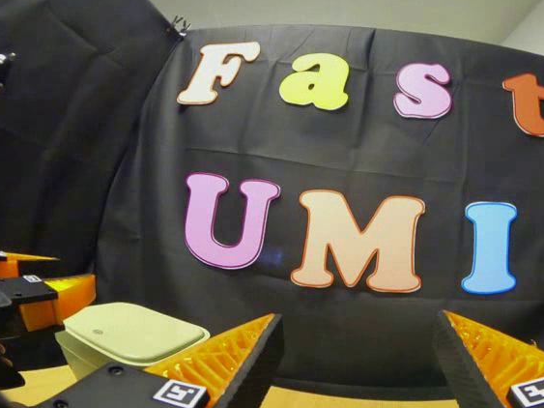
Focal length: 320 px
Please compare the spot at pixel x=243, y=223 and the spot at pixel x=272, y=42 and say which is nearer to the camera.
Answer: the spot at pixel x=243, y=223
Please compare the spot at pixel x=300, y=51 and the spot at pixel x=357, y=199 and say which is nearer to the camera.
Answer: the spot at pixel x=357, y=199
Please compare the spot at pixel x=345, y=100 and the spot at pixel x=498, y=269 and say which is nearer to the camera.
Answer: the spot at pixel x=498, y=269
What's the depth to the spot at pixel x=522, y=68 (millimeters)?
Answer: roughly 813 millimeters
